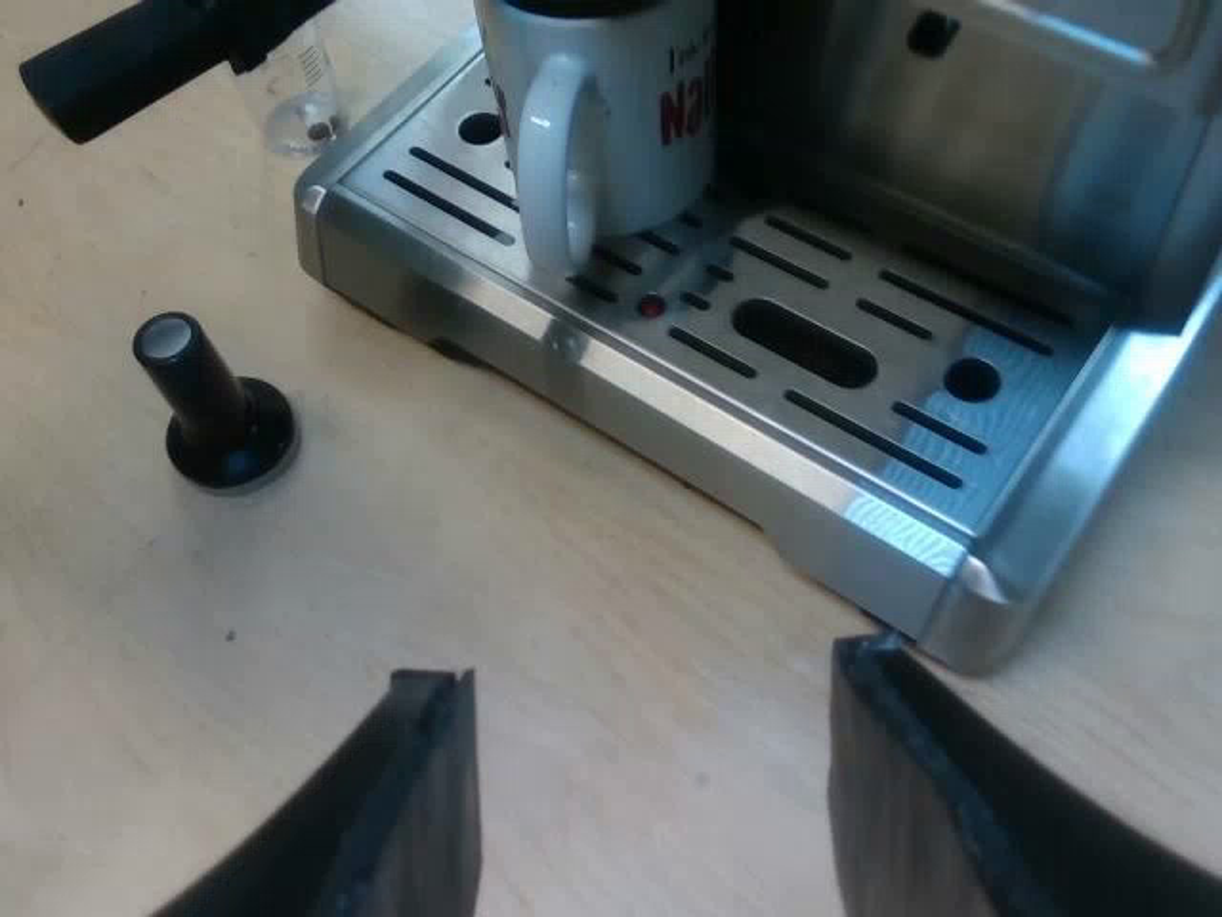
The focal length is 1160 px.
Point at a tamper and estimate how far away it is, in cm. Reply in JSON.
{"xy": [210, 411], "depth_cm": 43.4}
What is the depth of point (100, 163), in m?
0.554
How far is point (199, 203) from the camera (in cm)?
53.7
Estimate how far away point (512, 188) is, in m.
0.453
